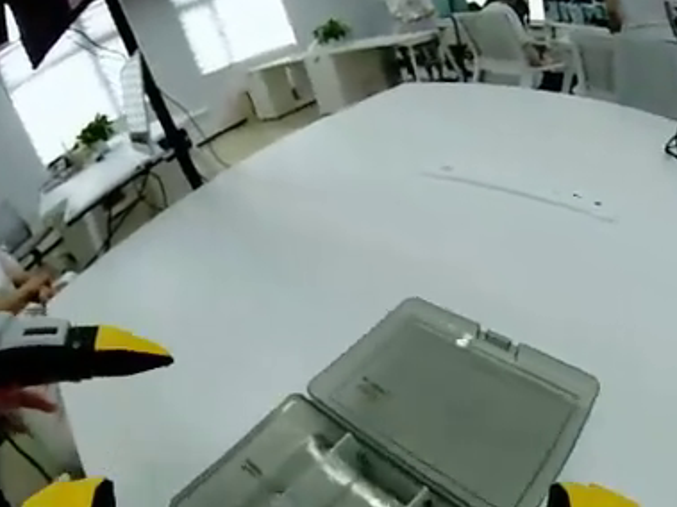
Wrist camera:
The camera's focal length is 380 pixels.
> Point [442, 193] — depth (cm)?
Roughly 48.4 centimeters
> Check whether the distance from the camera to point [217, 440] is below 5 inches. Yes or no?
No
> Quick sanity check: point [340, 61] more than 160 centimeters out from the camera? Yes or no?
Yes
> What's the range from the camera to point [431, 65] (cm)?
Roughly 368.9 centimeters
